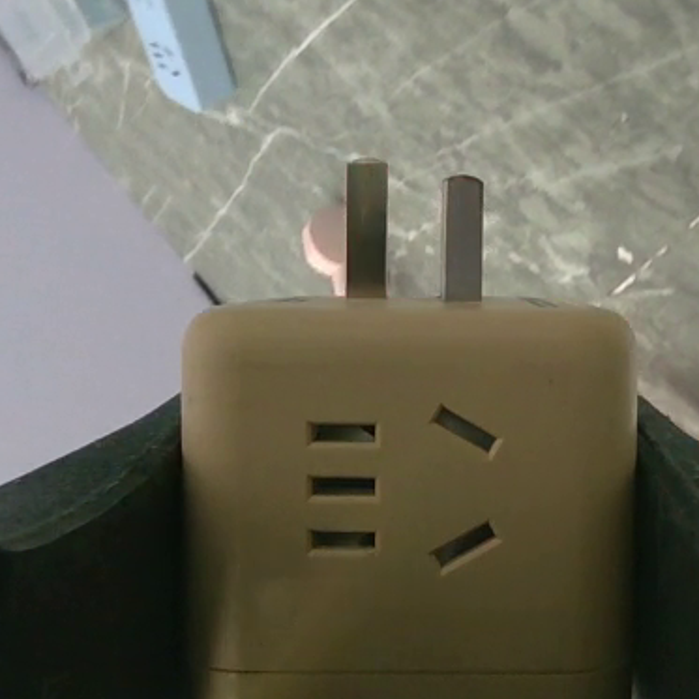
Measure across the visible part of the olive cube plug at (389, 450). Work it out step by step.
Actual size ≈ 5.5 cm
Endpoints: (184, 450), (634, 450)
Apparent size = 634 - 184 = 450 px
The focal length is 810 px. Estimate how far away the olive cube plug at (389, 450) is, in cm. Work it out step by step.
Depth = focal length × actual size / apparent size = 810 × 5.5 / 450 = 9.9 cm
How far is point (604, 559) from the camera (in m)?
0.097
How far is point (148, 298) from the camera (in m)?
0.713
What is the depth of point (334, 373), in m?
0.095
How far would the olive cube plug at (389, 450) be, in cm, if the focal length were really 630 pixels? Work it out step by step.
Depth = focal length × actual size / apparent size = 630 × 5.5 / 450 = 7.7 cm
